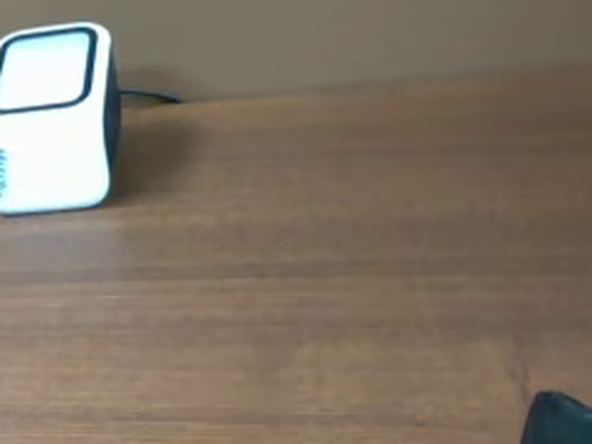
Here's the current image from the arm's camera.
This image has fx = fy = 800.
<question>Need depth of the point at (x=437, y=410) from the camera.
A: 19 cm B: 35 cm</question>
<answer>B</answer>
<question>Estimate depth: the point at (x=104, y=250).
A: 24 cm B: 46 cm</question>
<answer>B</answer>
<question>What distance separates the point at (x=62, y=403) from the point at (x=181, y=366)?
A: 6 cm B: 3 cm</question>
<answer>A</answer>
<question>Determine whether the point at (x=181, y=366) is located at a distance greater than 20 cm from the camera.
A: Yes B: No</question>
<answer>A</answer>
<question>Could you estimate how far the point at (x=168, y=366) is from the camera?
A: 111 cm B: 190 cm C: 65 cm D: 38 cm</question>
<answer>D</answer>
